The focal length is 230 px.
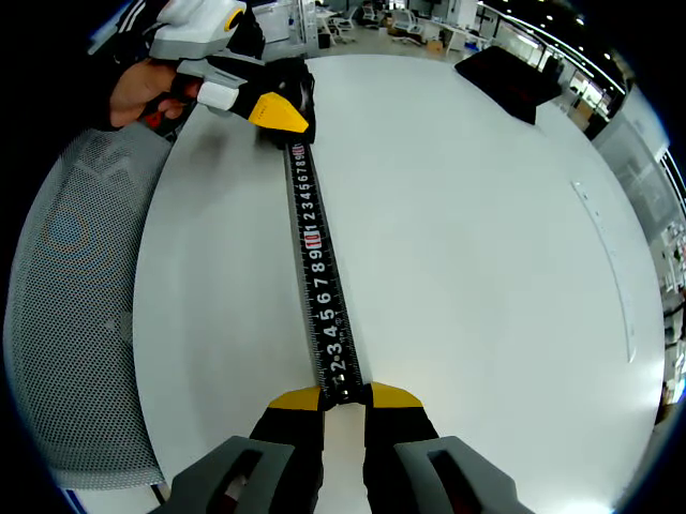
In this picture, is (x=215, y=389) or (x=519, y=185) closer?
(x=215, y=389)

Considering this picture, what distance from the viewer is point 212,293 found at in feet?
0.48

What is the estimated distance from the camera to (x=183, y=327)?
0.14m

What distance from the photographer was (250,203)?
17.4 centimetres

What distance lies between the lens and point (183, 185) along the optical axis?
0.628ft

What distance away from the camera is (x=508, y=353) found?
12.5 cm

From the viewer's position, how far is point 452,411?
4.53 inches

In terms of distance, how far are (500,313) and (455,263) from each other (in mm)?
51

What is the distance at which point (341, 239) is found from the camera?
160 mm

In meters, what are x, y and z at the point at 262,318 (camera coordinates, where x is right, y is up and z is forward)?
(-0.054, -0.030, 0.141)

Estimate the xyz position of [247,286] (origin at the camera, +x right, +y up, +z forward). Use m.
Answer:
(-0.068, -0.010, 0.149)

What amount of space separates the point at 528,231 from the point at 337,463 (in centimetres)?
23.9

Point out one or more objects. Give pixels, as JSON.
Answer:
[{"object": "grey mesh chair", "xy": [75, 322]}]

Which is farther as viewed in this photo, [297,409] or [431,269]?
[431,269]

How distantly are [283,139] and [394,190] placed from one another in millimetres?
120

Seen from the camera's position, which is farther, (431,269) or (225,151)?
(225,151)

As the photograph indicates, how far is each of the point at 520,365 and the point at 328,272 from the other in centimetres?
15.5

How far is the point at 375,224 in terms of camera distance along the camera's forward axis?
162mm
